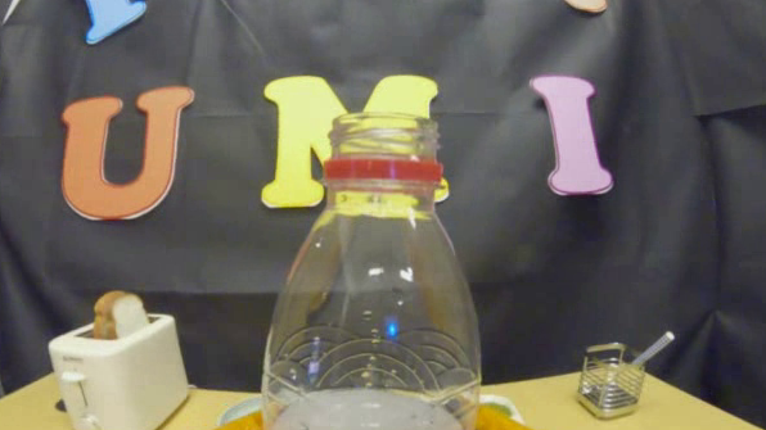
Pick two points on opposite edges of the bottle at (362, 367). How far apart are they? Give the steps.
True span ≈ 5.4 cm
Edge pixels: (265, 367), (480, 367)
Span in pixels = 480 - 265 = 215 px
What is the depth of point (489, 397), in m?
0.596
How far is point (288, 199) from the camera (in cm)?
75.0
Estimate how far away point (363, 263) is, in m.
0.096
